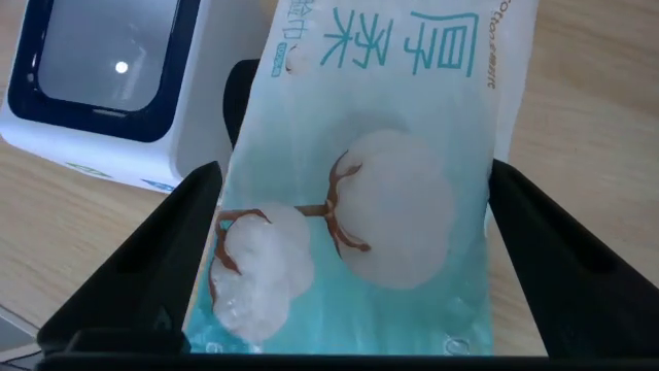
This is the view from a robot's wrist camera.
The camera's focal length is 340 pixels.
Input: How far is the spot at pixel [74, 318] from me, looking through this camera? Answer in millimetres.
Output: 65 mm
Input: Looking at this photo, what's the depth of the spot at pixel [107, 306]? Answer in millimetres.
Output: 68 mm
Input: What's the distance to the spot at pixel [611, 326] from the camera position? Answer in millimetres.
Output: 68 mm
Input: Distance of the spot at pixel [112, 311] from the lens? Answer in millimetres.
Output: 67 mm
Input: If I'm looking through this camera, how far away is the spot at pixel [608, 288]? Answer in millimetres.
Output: 72 mm
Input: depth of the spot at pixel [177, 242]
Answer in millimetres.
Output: 87 mm
